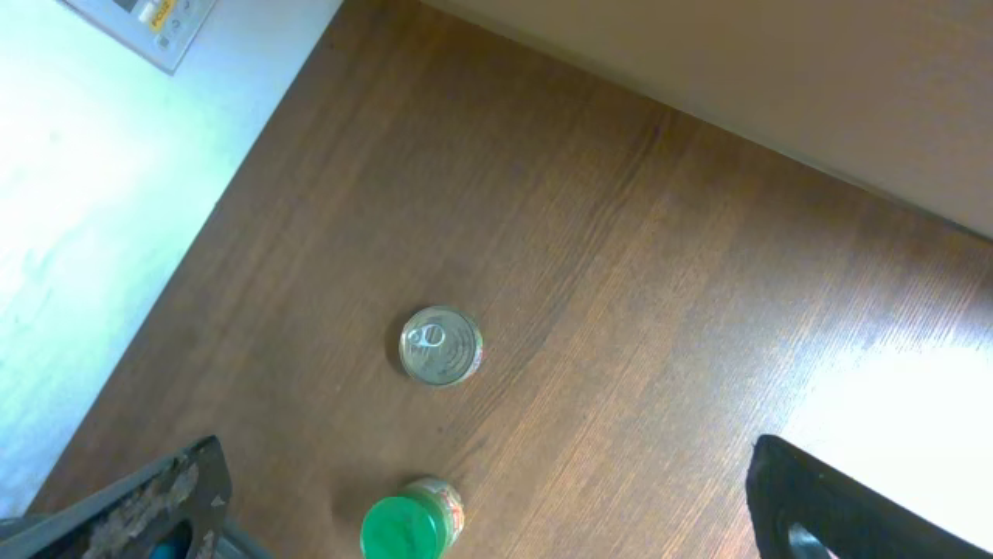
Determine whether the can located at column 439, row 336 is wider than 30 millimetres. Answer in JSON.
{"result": true}
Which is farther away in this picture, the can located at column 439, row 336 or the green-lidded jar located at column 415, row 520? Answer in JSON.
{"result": "can"}
